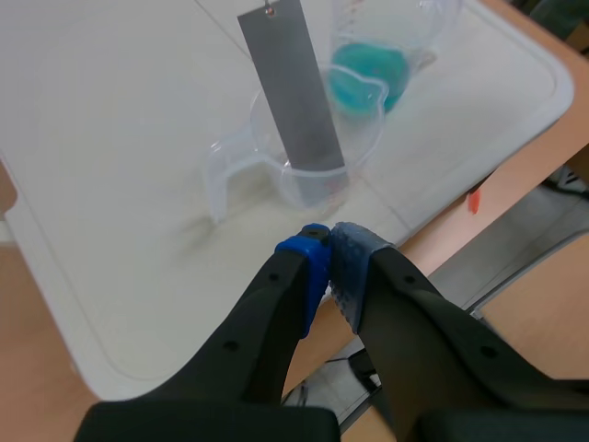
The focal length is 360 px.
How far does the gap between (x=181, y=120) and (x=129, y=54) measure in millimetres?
108

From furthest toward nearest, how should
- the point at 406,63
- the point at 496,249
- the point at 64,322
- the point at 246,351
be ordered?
the point at 496,249
the point at 406,63
the point at 64,322
the point at 246,351

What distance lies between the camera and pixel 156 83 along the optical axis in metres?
0.368

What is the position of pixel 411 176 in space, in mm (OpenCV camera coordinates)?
(104, -47, 328)

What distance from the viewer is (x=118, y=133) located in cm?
34.5

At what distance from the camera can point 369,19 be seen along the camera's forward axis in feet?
1.178

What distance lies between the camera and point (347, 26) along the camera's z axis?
35.7cm

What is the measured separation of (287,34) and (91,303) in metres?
0.250

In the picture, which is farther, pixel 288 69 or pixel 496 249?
pixel 496 249

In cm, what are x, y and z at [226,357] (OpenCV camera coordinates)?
(-1.3, 2.4, 6.6)

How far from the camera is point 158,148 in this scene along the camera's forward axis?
0.339 meters

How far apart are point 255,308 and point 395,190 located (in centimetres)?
26.5

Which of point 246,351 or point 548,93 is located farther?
point 548,93

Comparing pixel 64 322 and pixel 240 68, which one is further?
pixel 240 68

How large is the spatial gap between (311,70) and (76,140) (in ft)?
0.771

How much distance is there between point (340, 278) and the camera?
0.400 ft

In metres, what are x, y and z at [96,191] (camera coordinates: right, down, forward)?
(-0.180, -0.033, 0.321)

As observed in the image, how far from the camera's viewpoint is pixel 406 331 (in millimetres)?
84

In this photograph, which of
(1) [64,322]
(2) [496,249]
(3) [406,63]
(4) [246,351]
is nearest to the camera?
(4) [246,351]

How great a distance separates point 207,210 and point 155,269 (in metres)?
0.065

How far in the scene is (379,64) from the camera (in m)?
0.325

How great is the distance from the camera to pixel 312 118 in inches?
11.30

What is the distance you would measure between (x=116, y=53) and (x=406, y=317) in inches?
16.64
